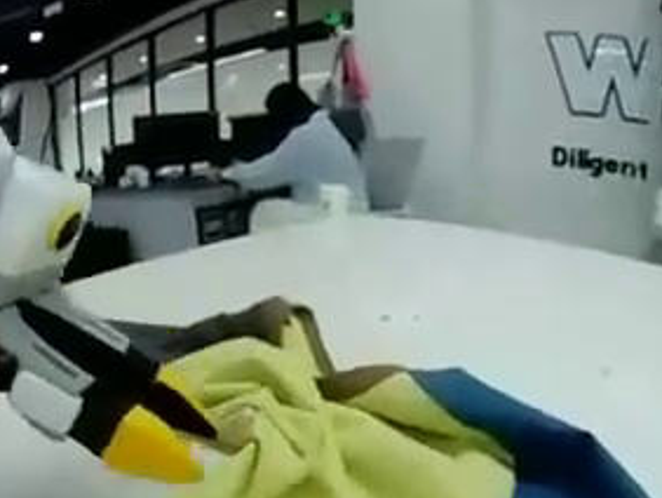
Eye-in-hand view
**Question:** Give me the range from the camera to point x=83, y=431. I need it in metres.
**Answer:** 0.192 m

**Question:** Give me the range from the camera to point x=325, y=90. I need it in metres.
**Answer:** 2.780 m

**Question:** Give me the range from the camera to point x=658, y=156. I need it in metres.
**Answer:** 2.093 m

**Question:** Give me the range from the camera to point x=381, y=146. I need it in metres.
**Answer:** 2.486 m

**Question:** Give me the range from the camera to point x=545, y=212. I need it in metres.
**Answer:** 2.524 m

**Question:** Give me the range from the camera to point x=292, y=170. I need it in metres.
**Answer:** 2.272 m

